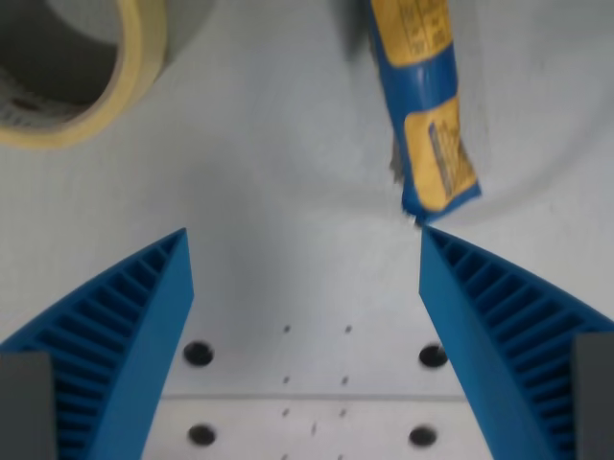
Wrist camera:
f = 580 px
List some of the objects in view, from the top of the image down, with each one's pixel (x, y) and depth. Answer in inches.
- blue and yellow wrapper: [413, 39]; 9.6 in
- beige masking tape roll: [28, 119]; 9.9 in

